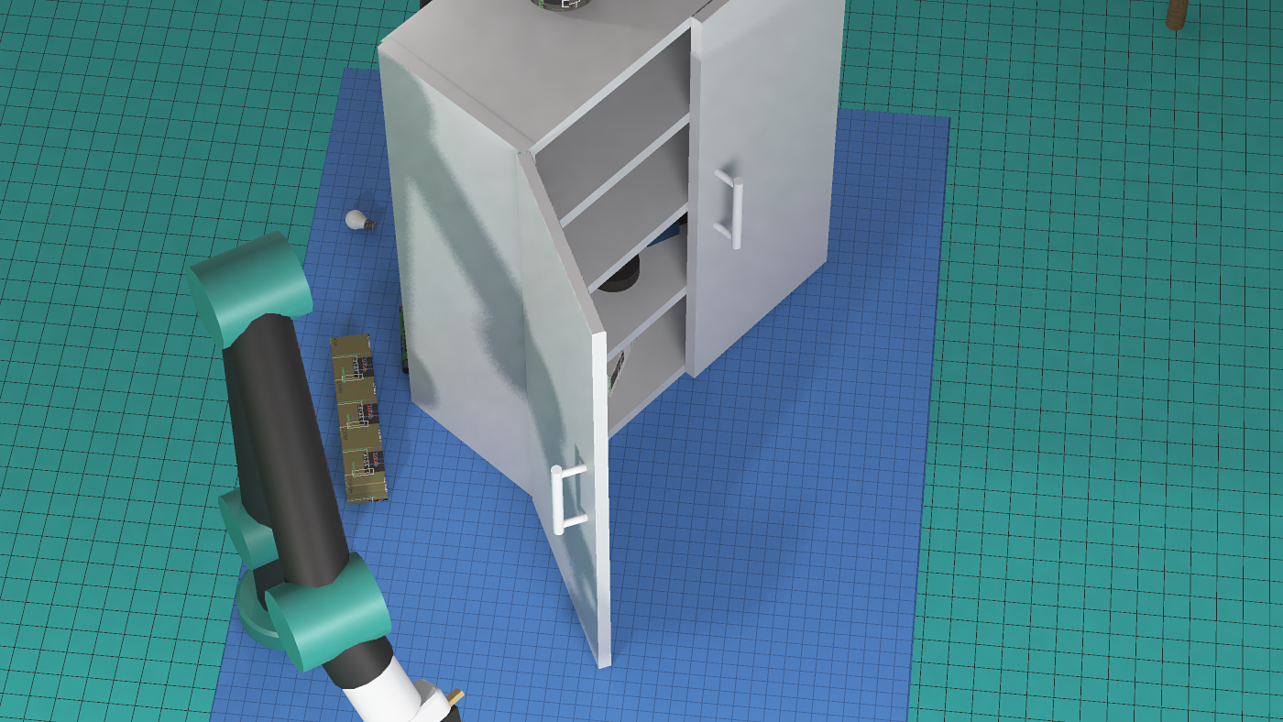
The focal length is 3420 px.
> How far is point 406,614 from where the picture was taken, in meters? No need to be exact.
3.7 m
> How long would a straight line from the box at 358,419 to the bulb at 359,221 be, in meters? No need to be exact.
0.3 m
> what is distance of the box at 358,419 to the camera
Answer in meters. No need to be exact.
3.8 m
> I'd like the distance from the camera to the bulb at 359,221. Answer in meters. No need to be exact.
4.0 m
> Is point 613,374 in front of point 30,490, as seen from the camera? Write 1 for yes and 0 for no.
1
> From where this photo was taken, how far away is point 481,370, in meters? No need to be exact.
3.6 m
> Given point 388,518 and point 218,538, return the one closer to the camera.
Point 388,518
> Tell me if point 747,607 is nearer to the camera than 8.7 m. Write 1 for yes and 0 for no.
1
